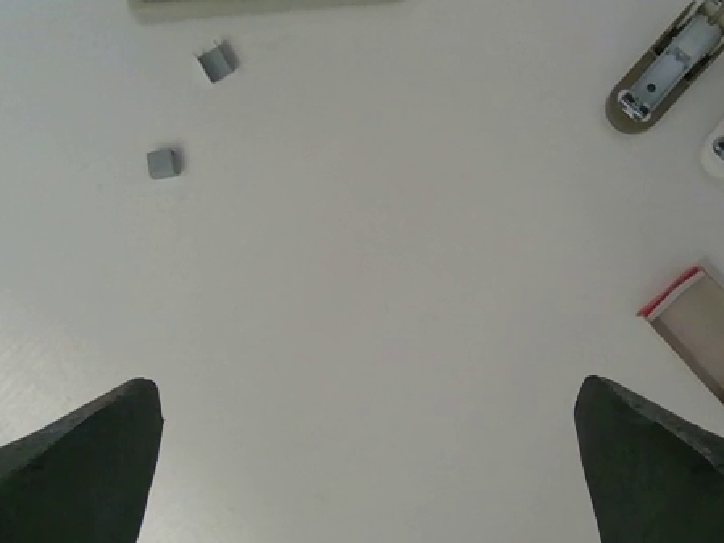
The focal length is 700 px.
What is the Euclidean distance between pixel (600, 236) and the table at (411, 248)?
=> 3.7 in
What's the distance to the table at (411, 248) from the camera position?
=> 13.9 in
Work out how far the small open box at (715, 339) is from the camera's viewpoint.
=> 13.2 in
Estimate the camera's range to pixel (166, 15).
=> 14.8 in
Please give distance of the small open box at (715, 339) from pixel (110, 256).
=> 12.2 in
